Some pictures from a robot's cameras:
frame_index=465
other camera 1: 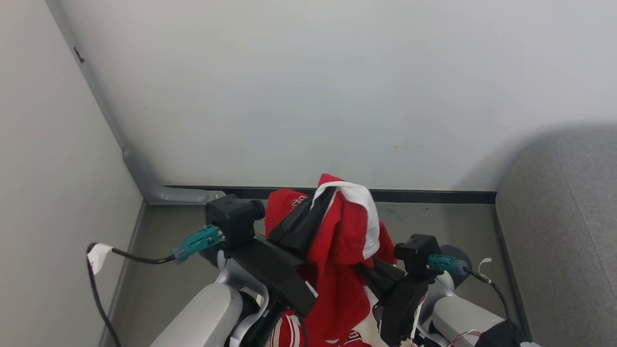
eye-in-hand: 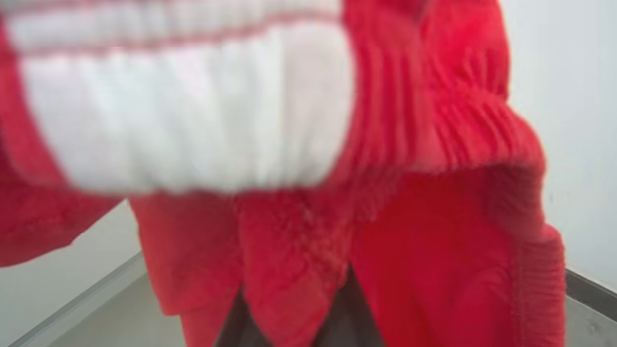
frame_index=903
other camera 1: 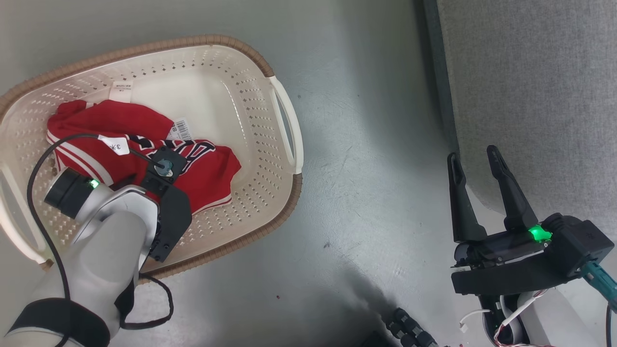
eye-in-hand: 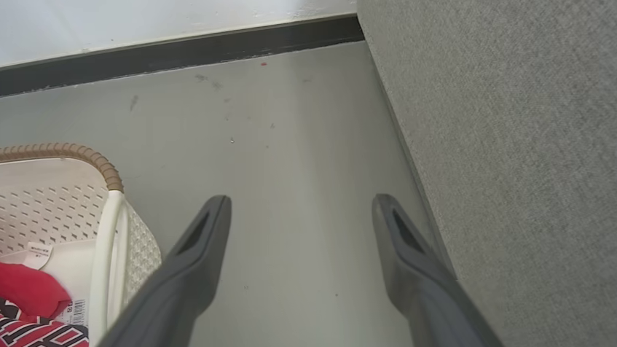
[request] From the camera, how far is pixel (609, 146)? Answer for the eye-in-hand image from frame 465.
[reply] about 41.2 centimetres
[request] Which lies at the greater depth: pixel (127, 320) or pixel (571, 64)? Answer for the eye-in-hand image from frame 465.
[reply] pixel (127, 320)
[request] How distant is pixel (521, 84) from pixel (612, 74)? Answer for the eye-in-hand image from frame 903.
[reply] about 4.4 centimetres
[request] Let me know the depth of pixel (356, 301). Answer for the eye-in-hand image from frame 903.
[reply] about 36.2 centimetres
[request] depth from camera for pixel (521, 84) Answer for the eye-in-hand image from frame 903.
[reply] about 17.0 centimetres
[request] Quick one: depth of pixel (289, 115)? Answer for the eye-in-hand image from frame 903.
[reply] about 49.7 centimetres
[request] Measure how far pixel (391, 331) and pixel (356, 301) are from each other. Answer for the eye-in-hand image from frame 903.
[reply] about 4.5 centimetres
